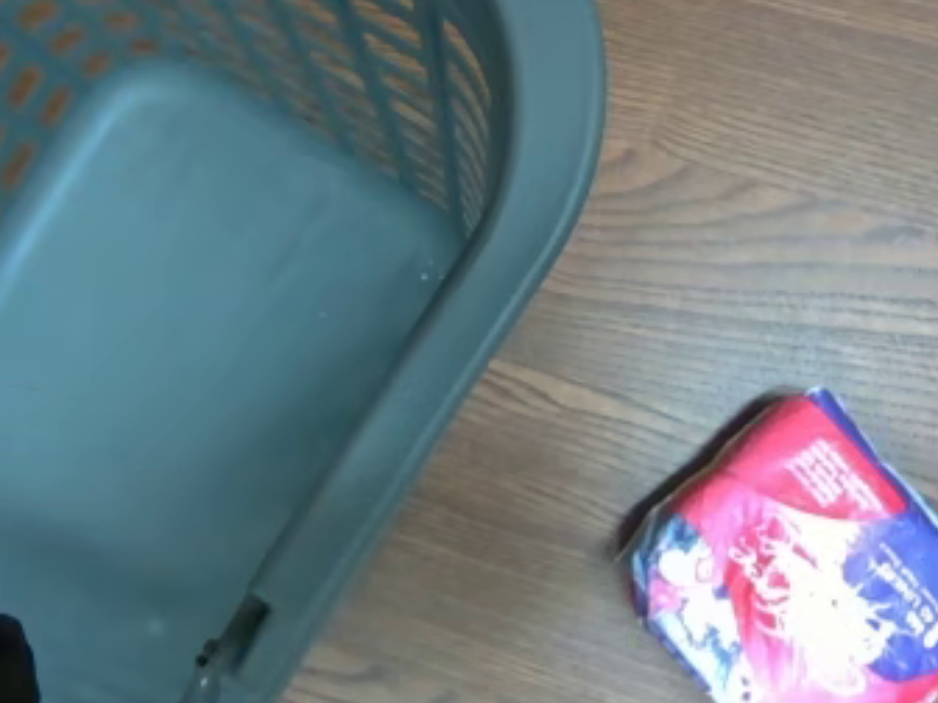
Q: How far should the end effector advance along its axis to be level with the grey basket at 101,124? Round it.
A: ~39 centimeters.
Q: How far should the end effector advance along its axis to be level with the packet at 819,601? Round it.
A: ~22 centimeters.
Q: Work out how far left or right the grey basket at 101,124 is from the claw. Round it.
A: Left: 20 centimeters.
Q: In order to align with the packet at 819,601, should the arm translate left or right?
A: Right.
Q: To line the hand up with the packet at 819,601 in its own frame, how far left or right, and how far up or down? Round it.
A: Right: 14 centimeters, then down: 19 centimeters.
